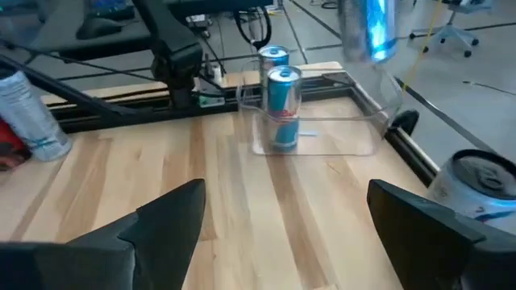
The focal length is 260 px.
**Question:** Which direction, right or left, would a robot push the silver-blue can at (284, 75) to get it to the red can at (14, 153)?
**Answer:** left

**Question:** With respect to the picture, does the red can at (14, 153) head down or up to reach the silver-blue can at (284, 75)?
**Answer:** up

**Question:** So in this shot, is the silver-blue can at (284, 75) right or left of the grey-white can at (26, 113)?
**Answer:** right

**Question:** Is a finger opening of 2 cm too small for the silver-blue can at (284, 75)? Reply YES or NO.
**Answer:** YES

